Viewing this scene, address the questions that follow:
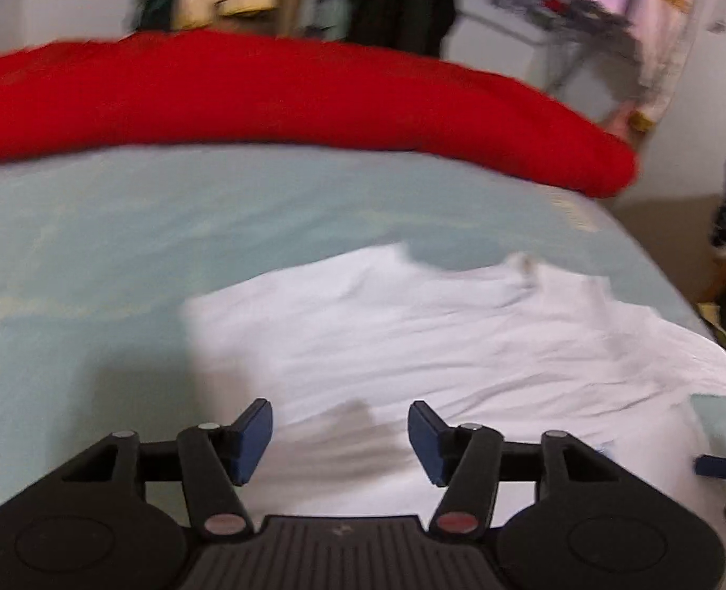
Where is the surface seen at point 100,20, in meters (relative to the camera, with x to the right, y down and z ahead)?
(-1.256, -1.390, 1.253)

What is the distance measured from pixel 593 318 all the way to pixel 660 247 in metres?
1.40

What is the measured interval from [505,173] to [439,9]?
1364mm

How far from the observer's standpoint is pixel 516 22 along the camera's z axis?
1861mm

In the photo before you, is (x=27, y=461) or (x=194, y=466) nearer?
(x=194, y=466)

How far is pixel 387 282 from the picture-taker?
29.2cm

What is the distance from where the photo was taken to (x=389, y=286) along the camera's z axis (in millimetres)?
290

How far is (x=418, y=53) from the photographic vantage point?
42.76 inches

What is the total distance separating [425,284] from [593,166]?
58.7 cm

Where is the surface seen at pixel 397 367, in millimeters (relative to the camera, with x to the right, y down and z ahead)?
(21, 44, 236)

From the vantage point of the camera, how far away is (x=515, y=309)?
315 mm

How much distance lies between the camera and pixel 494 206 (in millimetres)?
497

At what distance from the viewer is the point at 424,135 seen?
19.92 inches

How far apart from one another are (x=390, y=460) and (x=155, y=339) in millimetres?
154

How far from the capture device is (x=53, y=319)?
0.20 metres

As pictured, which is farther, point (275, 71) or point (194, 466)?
point (275, 71)

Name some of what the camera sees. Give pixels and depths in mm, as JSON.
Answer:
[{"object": "bed", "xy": [81, 255], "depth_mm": 249}, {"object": "white shirt", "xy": [452, 339], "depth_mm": 267}]
